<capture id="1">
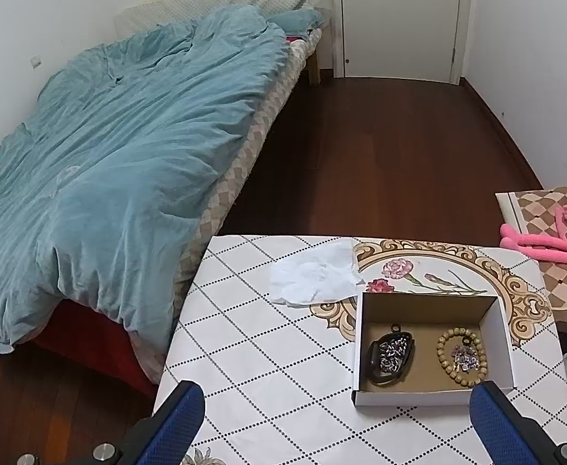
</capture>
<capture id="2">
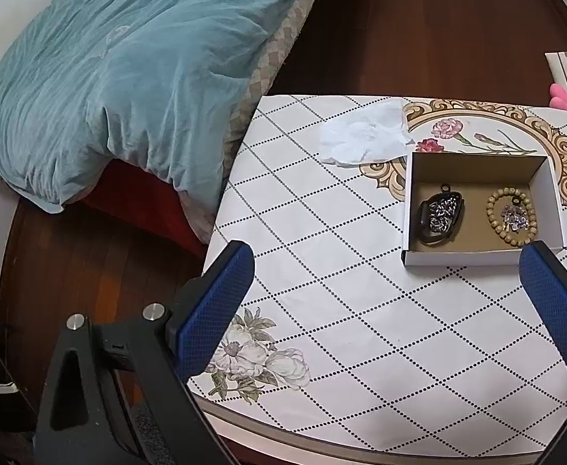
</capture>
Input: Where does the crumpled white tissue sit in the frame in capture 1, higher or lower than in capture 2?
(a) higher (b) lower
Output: b
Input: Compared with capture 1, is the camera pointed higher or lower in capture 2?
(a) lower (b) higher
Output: a
